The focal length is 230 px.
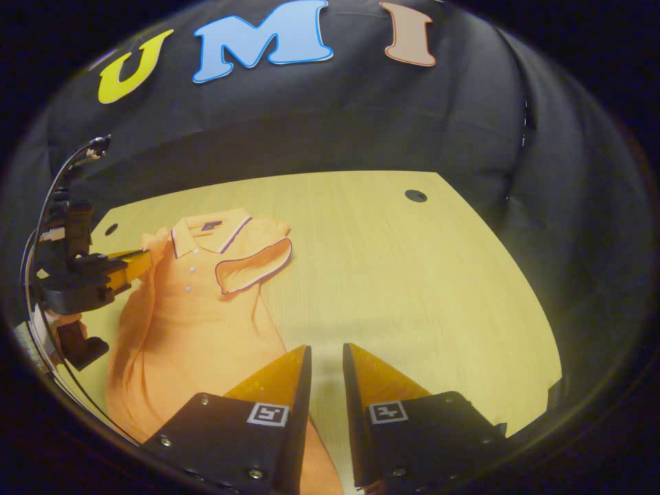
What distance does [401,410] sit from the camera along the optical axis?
59 mm

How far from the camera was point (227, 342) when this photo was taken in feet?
0.766

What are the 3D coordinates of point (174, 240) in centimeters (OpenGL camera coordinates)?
(-31.0, 1.7, -36.2)

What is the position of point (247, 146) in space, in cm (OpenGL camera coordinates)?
(-21.7, 30.7, -50.5)

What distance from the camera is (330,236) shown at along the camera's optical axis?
15.45 inches

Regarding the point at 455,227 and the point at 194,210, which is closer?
the point at 455,227

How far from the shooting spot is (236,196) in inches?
20.27

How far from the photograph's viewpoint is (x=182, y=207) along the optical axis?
0.490m

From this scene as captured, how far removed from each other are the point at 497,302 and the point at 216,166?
738mm

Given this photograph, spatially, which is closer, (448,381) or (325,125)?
(448,381)

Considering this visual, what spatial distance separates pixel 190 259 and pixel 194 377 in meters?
0.233

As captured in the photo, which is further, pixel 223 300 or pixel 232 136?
pixel 232 136

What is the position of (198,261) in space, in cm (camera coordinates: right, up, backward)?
(-23.0, -2.7, -33.7)

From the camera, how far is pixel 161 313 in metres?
0.253

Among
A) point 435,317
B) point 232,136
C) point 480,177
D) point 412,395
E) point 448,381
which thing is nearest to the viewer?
point 412,395

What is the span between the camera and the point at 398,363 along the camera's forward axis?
21.6 cm

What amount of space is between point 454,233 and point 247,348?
0.424 metres

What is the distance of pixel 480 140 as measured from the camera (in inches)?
18.64

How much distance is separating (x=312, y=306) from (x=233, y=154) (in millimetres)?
504

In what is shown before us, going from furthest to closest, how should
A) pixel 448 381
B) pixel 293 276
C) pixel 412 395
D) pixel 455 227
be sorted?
pixel 455 227, pixel 293 276, pixel 448 381, pixel 412 395

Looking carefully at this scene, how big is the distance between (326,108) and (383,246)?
410 millimetres

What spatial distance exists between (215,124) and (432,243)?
0.600 meters

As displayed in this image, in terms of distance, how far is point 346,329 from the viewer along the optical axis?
25.5 cm
